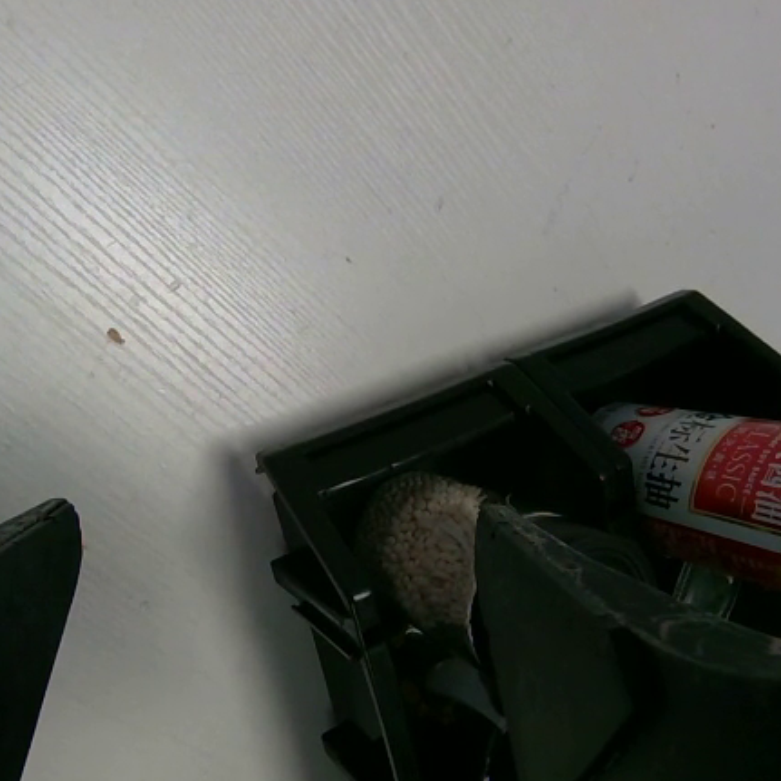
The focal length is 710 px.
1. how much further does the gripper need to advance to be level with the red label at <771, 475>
Around 2.6 in to go.
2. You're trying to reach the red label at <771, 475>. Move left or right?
Looks like right.
